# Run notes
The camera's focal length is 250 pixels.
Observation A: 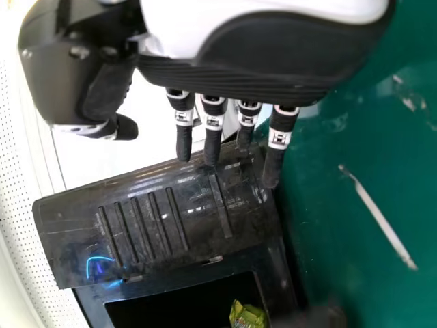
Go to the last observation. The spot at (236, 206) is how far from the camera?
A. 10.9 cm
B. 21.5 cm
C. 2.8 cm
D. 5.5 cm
B
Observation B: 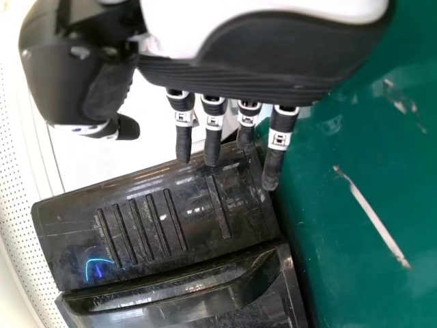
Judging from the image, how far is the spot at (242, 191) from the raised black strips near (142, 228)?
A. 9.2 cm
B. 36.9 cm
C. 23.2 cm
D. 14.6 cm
A
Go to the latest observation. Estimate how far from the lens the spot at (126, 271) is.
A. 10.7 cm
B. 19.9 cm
B
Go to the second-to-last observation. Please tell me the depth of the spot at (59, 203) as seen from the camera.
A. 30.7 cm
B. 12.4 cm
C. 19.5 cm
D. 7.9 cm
C
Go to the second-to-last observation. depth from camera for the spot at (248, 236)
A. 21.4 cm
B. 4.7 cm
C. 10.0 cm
A
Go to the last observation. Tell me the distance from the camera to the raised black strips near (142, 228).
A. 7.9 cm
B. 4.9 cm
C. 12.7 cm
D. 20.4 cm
D
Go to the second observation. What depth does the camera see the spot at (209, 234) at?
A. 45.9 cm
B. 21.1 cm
B
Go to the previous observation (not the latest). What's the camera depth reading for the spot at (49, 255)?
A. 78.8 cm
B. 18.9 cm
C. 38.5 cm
B
